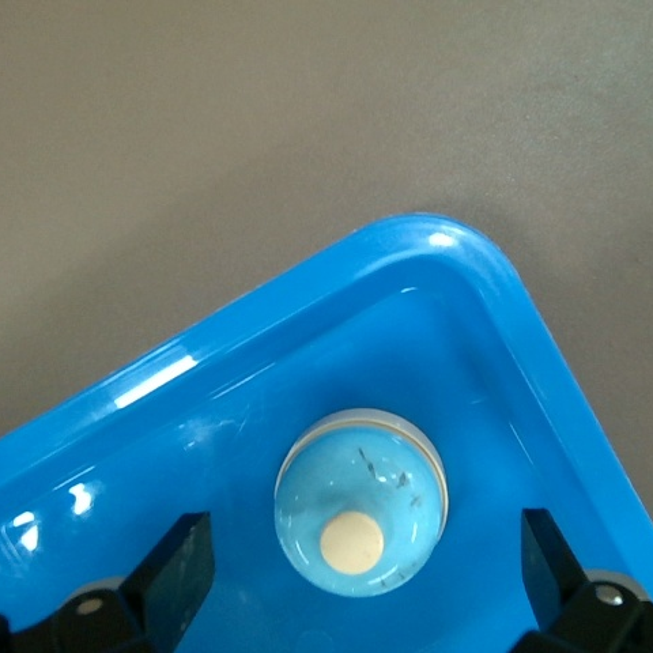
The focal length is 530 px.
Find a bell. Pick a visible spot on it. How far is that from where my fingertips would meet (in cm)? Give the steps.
Where the fingertips would meet: pixel (365, 520), depth ≈ 16.4 cm
Bell: pixel (362, 505), depth ≈ 16.7 cm
Ahead = object depth − fingertip depth = 16.7 − 16.4 = 0.3 cm
Right of the fingertips ≈ -0.1 cm
Down from the fingertips ≈ -0.4 cm
Total distance = √(ahead² + right² + down²) = √(0.3² + (-0.1)² + (-0.4)²) = 0.5 cm
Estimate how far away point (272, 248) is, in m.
0.20
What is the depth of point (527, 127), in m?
0.20
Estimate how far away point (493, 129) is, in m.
0.20
